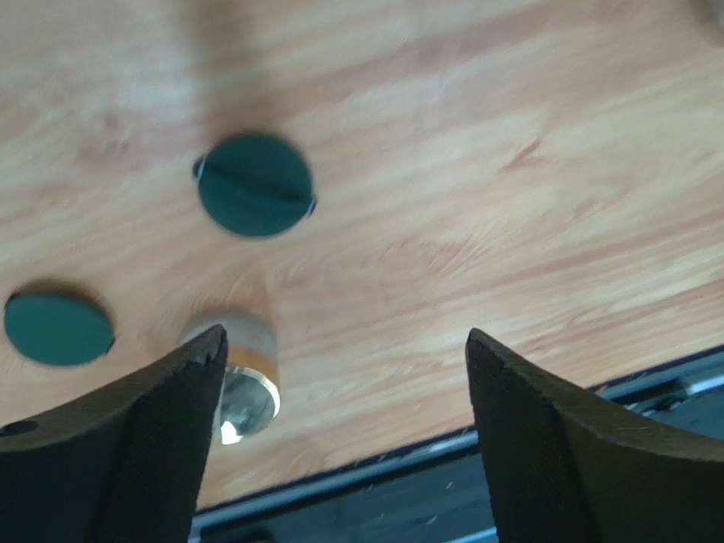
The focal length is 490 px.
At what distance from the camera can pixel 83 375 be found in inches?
10.91

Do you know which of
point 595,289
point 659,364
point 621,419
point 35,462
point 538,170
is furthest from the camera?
point 659,364

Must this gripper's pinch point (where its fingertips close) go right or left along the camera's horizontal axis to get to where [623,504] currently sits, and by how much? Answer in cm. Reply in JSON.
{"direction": "right", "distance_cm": 4.0}

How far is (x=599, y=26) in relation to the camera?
0.224m

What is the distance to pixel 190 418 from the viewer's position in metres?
0.113

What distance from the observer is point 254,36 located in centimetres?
19.9

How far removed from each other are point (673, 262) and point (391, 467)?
24.7 cm

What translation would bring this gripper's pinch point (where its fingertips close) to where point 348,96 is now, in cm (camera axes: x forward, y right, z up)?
(7.1, -0.1, 9.9)

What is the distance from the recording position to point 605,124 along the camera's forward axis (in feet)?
0.829

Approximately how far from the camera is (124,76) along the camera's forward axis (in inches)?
7.77

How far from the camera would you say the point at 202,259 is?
25.1 cm

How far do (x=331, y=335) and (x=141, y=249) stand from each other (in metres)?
0.118

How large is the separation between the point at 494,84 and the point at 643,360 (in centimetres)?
25.2

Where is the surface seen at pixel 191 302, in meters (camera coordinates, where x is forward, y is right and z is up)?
(0.264, -0.093, -0.017)

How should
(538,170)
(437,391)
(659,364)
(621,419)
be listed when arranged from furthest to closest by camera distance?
(659,364)
(437,391)
(538,170)
(621,419)

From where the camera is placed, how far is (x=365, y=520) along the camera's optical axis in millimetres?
414

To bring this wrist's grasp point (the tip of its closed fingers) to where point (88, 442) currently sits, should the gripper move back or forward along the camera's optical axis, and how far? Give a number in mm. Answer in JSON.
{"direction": "back", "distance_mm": 80}

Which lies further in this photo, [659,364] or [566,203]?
[659,364]

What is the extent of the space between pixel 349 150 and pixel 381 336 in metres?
0.122

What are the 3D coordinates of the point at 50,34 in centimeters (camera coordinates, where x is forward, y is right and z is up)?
(18.5, -12.0, 9.2)

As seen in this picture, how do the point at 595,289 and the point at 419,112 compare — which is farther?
the point at 595,289

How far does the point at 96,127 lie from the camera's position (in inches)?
8.12

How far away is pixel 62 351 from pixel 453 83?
0.791 feet

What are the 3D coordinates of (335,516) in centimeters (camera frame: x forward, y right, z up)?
(40.2, -2.3, -20.3)

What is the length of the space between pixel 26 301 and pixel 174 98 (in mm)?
127

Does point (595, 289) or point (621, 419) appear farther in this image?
point (595, 289)

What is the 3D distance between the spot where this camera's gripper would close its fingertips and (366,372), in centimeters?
17.7
